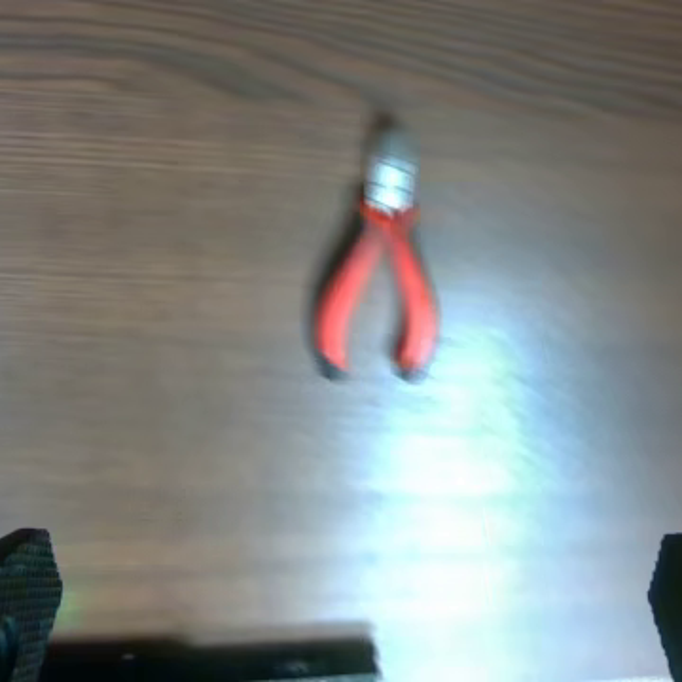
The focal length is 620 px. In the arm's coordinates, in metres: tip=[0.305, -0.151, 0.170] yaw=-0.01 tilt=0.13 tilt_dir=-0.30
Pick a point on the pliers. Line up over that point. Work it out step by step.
Pliers: at (387, 209)
Where the gripper would land: (303, 228)
Error right in the picture ~ 0.033 m
Error up in the picture ~ 0.009 m
Picture right, in the arm's axes = (cos(yaw), sin(yaw)) = (cos(-0.01), sin(-0.01)) = (1.000, -0.010)
Picture up, in the arm's axes = (-sin(yaw), cos(yaw)) = (0.010, 1.000)
Move = error right * picture right + error up * picture up = 0.033 * (1.000, -0.010) + 0.009 * (0.010, 1.000) = (0.033, 0.009) m
New position = tip + move = (0.305, -0.151) + (0.033, 0.009) = (0.338, -0.142) m
Distance to move = sqrt(0.033**2 + 0.009**2) = 0.034 m
Lined up before the move (within 0.02 m)? 0.034 >= 0.02, so no
